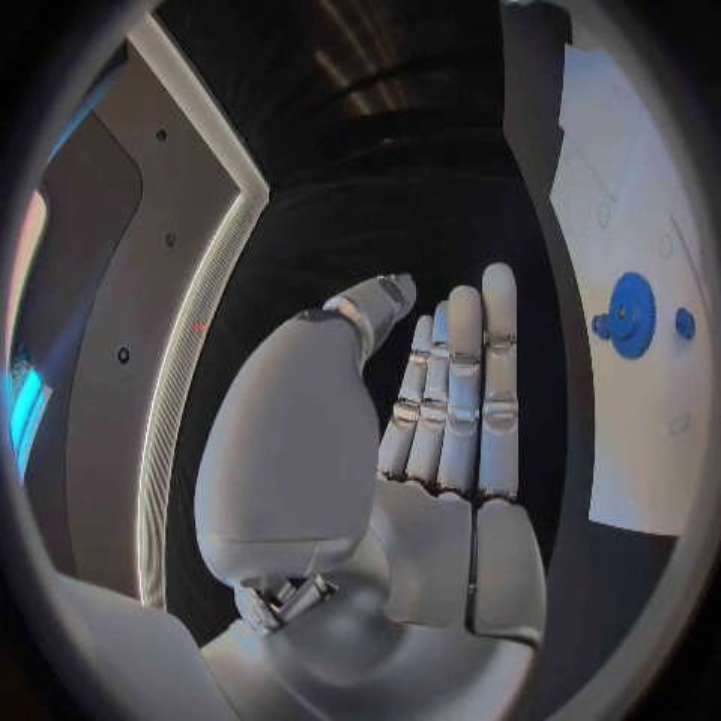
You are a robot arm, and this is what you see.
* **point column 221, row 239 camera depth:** 115.0 cm.
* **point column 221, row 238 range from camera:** 114.8 cm.
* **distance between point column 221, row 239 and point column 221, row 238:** 0.9 cm.
